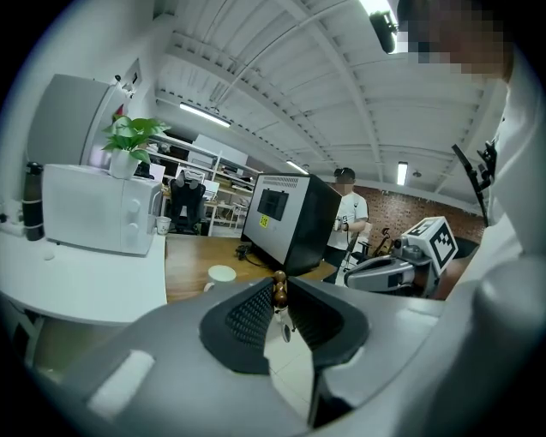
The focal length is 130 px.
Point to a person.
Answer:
(350, 223)

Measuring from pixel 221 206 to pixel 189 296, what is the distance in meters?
3.071

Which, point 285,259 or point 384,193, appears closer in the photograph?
point 285,259

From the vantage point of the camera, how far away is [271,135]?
3.263 metres

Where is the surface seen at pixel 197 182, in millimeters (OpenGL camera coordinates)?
(-1036, 487, -1605)

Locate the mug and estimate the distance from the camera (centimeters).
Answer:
(222, 274), 34.6 centimeters

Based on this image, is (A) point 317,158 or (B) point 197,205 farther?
(A) point 317,158

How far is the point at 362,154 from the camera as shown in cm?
265.1

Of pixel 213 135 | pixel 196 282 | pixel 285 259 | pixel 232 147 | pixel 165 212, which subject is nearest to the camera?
pixel 196 282

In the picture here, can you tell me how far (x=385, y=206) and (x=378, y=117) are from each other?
2.694 meters

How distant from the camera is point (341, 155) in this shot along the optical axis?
309.9cm

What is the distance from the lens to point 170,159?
239.6 centimetres

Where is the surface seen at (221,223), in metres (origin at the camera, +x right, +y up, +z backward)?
(-1.502, -0.139, -3.642)

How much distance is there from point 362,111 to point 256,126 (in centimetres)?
252.2

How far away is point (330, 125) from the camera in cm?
214.7

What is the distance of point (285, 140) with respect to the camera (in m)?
3.350

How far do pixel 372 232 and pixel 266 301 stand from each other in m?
4.364

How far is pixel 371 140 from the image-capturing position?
188.6 cm

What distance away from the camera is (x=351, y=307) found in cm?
5.2
